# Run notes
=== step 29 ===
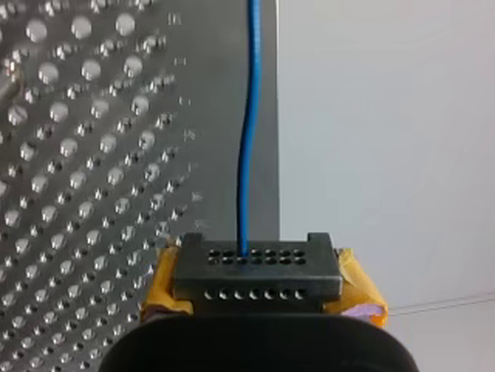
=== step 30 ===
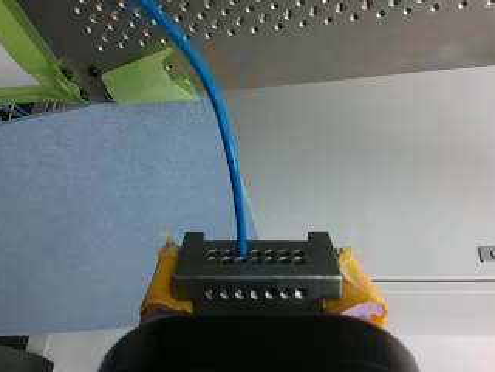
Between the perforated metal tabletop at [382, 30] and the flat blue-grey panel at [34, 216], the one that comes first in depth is the perforated metal tabletop.
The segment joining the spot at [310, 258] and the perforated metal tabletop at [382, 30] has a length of 31.4 cm.
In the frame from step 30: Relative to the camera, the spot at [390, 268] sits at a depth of 78.1 cm.
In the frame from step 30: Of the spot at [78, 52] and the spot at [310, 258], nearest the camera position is the spot at [310, 258].
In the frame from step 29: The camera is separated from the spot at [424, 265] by 126.6 cm.
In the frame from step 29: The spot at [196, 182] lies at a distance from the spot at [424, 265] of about 114.3 cm.
